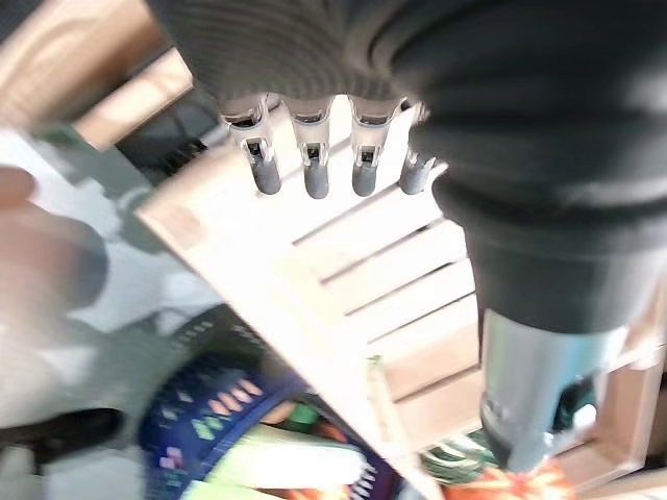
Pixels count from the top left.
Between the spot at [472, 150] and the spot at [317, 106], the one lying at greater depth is the spot at [317, 106].
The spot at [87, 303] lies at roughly 614mm from the camera.
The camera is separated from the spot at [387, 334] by 474mm.
